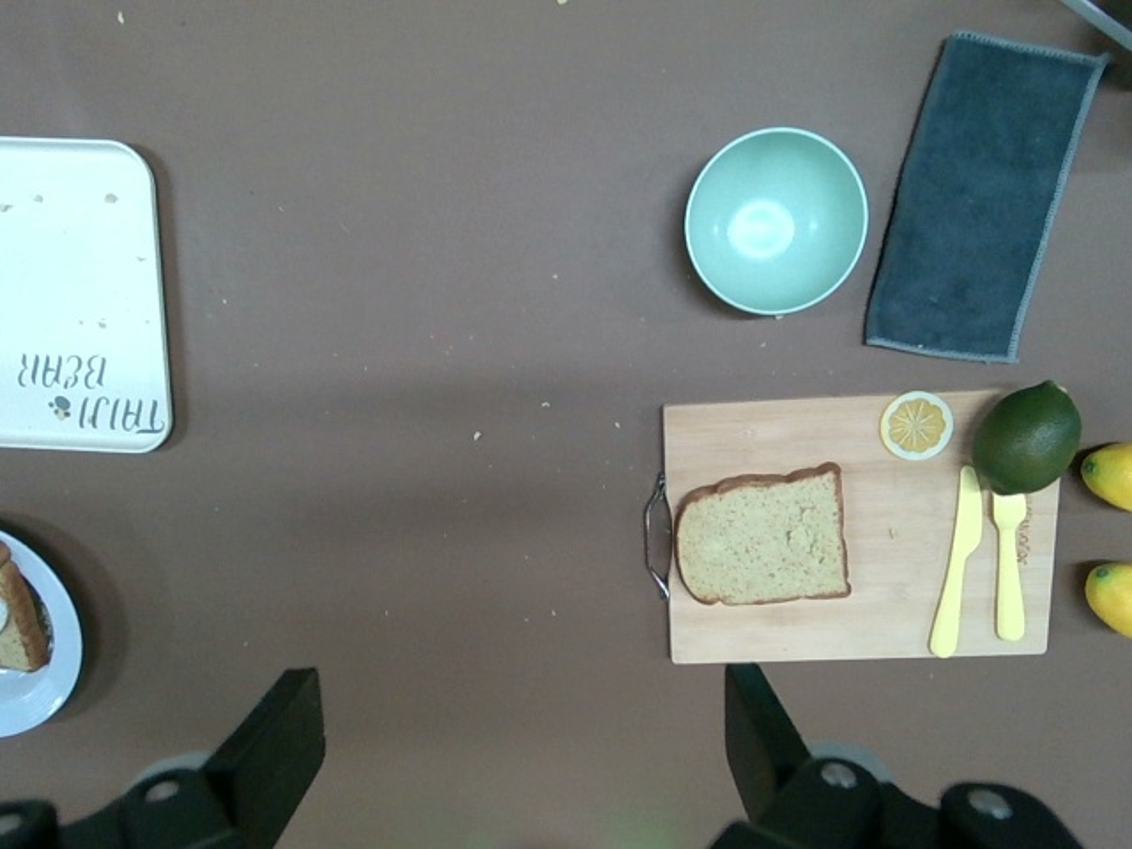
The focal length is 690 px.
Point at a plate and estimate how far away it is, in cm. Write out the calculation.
Position in the image: (84, 352)
Opposite edges: (85, 140), (85, 450)
Size in the image = 450 - 140 = 310 px
Actual size ≈ 26.8 cm
Distance from the camera = focal length × actual size / size in the image = 690 × 26.8 / 310 = 59.7 cm
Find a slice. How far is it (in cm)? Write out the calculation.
Position in the image: (761, 538)
Opposite edges: (677, 543), (842, 529)
Size in the image = √((842 - 677)² + (543 - 529)²) = 166 px
Actual size ≈ 13.9 cm
Distance from the camera = focal length × actual size / size in the image = 690 × 13.9 / 166 = 57.8 cm
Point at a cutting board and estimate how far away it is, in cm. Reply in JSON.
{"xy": [897, 499], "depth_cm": 57.6}
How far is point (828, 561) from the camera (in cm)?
57.1
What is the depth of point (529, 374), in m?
0.585
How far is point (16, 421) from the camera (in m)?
0.618
